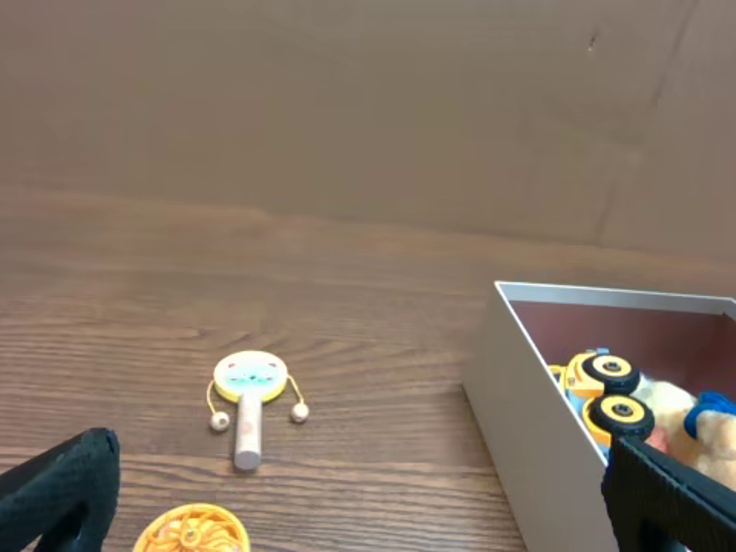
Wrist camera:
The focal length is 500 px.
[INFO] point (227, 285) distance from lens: 45.6 cm
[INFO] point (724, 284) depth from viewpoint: 61.3 cm
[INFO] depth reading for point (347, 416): 33.6 cm
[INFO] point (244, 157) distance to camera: 57.8 cm
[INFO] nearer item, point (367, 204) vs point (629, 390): point (629, 390)
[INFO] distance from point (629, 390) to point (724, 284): 41.8 cm
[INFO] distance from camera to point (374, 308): 45.7 cm
